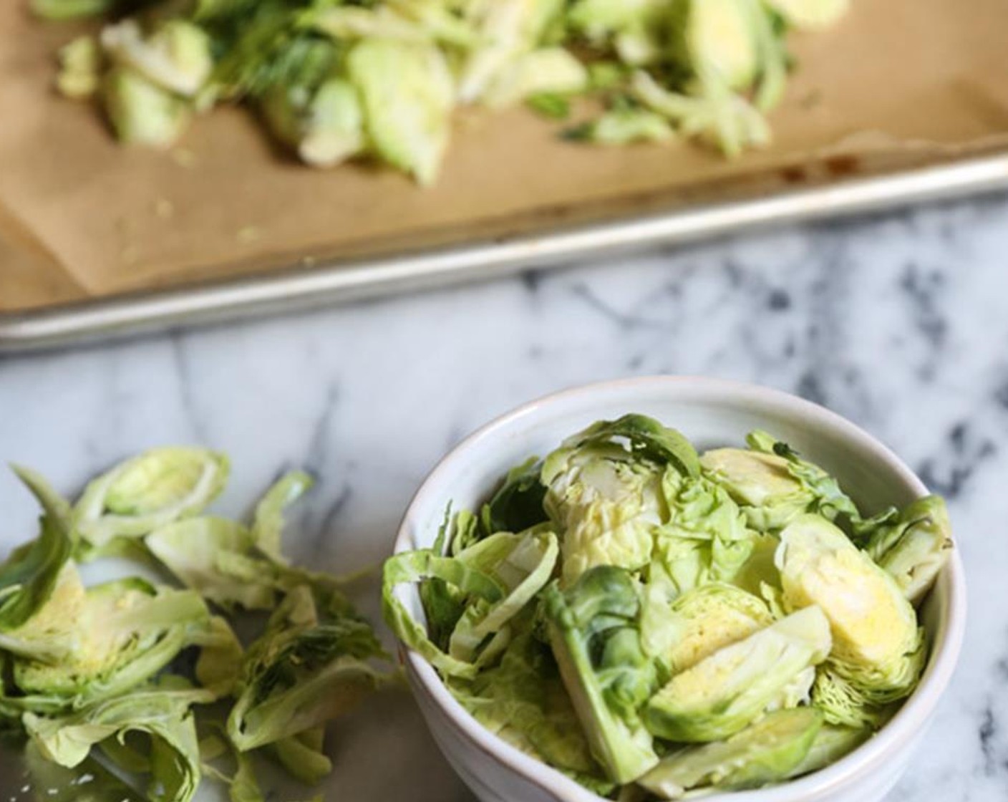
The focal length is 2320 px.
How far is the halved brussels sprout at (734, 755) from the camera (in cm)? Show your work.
Edge pixels: (646, 790), (822, 716)
Real size ≈ 3.9 cm
Size in the image = sqrt((822 - 646)^2 + (790 - 716)^2) = 191 px
Distance from the camera = focal length * real size / size in the image = 2320 * 3.9 / 191 = 47.4 cm
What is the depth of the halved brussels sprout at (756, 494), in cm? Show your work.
Edge pixels: (708, 450), (779, 529)
Real size ≈ 2.3 cm
Size in the image = sqrt((779 - 708)^2 + (529 - 450)^2) = 106 px
Distance from the camera = focal length * real size / size in the image = 2320 * 2.3 / 106 = 50.3 cm
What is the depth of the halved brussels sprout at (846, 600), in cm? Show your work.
Edge pixels: (783, 529), (908, 680)
Real size ≈ 4.1 cm
Size in the image = sqrt((908 - 783)^2 + (680 - 529)^2) = 196 px
Distance from the camera = focal length * real size / size in the image = 2320 * 4.1 / 196 = 48.5 cm
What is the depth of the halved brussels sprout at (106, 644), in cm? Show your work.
Edge pixels: (0, 683), (209, 608)
Real size ≈ 5.5 cm
Size in the image = sqrt((209 - 0)^2 + (683 - 608)^2) = 222 px
Distance from the camera = focal length * real size / size in the image = 2320 * 5.5 / 222 = 57.5 cm
